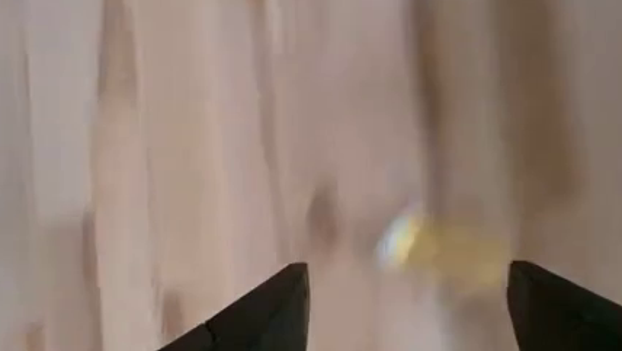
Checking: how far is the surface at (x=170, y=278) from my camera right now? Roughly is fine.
~31cm.
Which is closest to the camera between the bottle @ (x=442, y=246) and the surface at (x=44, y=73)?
The bottle @ (x=442, y=246).
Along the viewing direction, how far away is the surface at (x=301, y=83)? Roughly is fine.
~30cm.
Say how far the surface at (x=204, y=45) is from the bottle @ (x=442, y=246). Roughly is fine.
~20cm.
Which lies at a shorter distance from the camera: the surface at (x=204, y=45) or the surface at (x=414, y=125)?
The surface at (x=414, y=125).
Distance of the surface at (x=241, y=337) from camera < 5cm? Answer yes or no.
No.
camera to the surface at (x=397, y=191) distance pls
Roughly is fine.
~28cm.
